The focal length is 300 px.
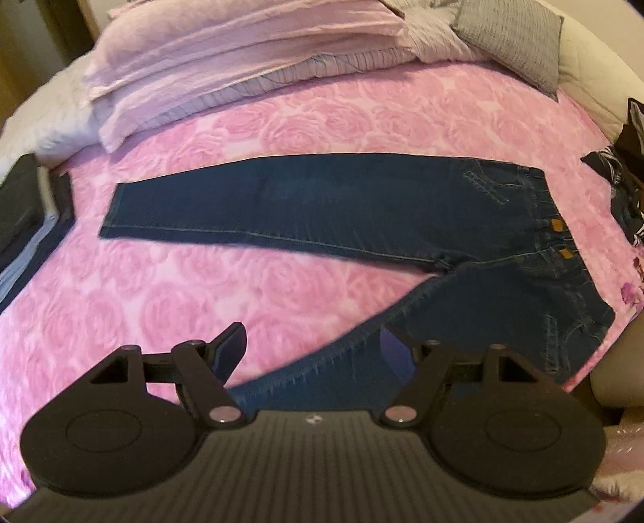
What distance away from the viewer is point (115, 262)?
1.465 ft

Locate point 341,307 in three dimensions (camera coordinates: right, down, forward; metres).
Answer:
(0.039, 0.071, 0.392)

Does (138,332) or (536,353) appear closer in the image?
(536,353)

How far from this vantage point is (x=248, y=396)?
332mm

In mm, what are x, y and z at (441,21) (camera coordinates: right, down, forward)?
(389, -705, 629)

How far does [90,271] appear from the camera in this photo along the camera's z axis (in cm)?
44.1

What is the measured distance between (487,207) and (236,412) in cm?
51.6

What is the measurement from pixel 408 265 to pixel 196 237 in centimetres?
33.4

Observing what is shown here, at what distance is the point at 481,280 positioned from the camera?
36.9 cm

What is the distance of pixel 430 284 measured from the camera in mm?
379

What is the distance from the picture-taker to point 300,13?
1.541 ft

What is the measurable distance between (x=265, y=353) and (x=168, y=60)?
597 millimetres

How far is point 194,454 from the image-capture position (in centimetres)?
4.5

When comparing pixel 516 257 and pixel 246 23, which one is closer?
pixel 516 257

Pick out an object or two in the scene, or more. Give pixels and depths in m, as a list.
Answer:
- grey cushion [510,41]: 0.583 m
- pink rose bedspread [160,290]: 0.420 m

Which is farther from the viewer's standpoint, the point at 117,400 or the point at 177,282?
the point at 177,282

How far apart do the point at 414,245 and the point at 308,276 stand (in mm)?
164

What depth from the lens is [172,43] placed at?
446 millimetres
